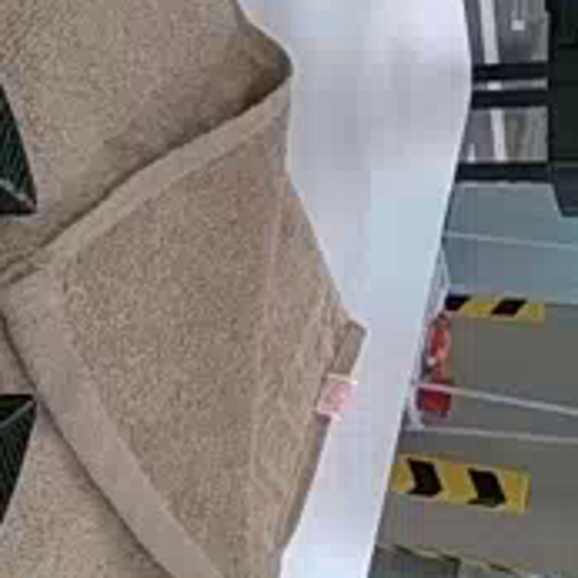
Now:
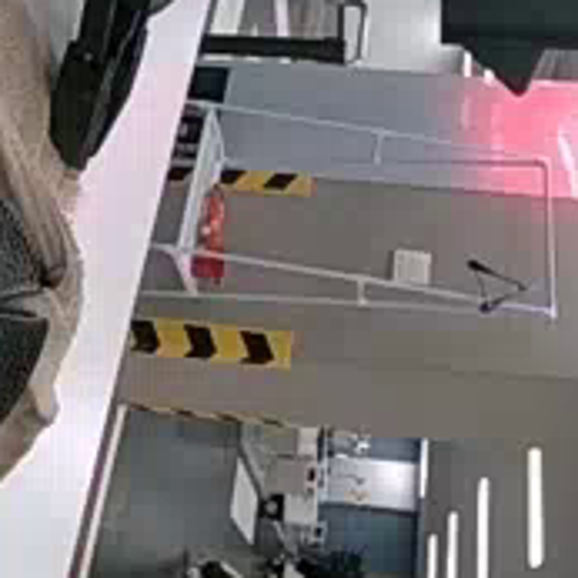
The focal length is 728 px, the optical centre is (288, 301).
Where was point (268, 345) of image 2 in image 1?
[499, 486]
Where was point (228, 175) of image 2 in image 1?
[453, 302]
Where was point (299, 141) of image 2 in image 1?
[525, 264]
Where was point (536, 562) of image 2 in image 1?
out of view
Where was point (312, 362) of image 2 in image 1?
[552, 508]
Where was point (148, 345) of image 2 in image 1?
hidden
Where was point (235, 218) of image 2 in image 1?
[461, 347]
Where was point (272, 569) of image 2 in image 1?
out of view
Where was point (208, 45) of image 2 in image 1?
hidden
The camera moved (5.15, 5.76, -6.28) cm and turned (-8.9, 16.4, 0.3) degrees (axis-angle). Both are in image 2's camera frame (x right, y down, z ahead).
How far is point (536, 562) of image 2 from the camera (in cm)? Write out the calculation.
Same point in image 1: out of view, so can't triangulate
Depth ≈ 616.4 cm
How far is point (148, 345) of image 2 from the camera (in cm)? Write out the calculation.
Same point in image 1: hidden, so can't triangulate
Depth ≈ 240.2 cm
